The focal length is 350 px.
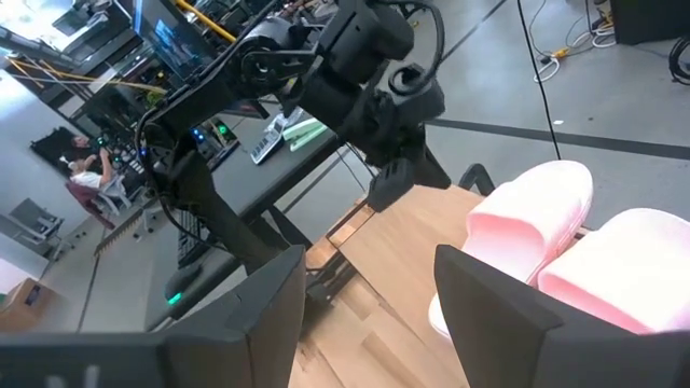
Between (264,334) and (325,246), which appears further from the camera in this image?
(325,246)

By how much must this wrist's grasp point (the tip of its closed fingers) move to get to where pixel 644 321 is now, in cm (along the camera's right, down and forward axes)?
(20.1, 7.0, 13.4)

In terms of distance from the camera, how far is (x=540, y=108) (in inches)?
83.28

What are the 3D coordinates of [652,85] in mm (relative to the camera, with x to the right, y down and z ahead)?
(1574, -560, 1754)

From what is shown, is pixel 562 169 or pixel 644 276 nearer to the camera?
pixel 644 276

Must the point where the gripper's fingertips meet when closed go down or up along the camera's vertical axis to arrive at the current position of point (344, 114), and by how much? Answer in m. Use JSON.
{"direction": "up", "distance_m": 0.103}

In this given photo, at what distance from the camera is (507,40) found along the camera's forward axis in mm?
2914

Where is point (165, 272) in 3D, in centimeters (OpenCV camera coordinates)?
(-53.3, 23.0, 105.0)

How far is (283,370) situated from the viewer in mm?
79

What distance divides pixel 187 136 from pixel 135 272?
3963 mm

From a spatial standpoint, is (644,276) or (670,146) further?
(670,146)

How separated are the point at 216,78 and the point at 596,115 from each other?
2.097 meters

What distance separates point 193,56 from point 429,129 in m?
2.047

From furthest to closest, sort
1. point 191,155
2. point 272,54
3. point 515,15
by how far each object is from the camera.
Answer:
point 515,15, point 191,155, point 272,54

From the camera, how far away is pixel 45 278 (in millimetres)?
5387

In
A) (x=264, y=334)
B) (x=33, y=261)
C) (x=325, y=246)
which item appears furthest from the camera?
(x=33, y=261)

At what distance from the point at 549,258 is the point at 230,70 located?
365 millimetres

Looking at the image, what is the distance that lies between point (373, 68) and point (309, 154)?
2.027 ft

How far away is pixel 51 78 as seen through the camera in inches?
175.70

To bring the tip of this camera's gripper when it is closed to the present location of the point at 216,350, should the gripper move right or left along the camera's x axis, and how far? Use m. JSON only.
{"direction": "left", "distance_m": 0.027}

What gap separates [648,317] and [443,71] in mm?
3245

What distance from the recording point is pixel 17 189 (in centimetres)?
510.1

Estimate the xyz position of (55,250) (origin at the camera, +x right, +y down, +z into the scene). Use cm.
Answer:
(-461.8, 87.8, 557.6)

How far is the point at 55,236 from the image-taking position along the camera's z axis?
217.00 inches

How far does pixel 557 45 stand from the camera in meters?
2.443

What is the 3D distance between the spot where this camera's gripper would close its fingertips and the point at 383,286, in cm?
38.1

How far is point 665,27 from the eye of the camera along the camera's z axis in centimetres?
185.3
